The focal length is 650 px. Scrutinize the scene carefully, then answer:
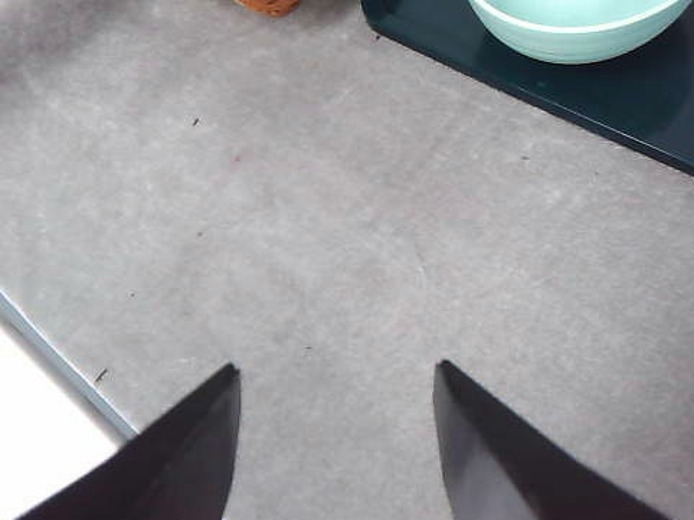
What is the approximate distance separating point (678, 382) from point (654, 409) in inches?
0.60

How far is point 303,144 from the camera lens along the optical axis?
14.34 inches

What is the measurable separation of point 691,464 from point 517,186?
0.458 ft

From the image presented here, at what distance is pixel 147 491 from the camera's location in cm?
8.0

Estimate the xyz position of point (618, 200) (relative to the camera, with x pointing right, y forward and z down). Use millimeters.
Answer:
(126, 305, -28)

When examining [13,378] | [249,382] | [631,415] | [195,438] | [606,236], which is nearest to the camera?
[195,438]

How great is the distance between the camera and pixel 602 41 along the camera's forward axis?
11.11 inches

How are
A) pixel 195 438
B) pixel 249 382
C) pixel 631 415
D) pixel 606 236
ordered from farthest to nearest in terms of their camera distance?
1. pixel 249 382
2. pixel 606 236
3. pixel 631 415
4. pixel 195 438

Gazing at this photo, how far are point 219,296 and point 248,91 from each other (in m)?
0.130

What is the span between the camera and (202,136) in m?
0.387

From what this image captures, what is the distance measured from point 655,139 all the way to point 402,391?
16.7 cm

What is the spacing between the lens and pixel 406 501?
11.23 inches

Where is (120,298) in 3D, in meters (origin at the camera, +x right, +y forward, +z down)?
(-0.127, 0.362, 0.022)

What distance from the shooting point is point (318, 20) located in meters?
0.394

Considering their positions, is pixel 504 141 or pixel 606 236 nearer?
pixel 606 236

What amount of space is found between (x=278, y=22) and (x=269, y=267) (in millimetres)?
165

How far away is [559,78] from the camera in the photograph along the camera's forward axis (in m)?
0.333

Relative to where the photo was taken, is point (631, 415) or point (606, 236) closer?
point (631, 415)

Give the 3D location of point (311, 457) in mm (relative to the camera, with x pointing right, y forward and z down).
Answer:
(-16, 302, 90)

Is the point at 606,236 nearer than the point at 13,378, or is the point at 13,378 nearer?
the point at 606,236

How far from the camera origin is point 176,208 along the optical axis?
0.373 meters

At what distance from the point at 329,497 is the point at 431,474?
4.7cm

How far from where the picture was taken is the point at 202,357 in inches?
13.17
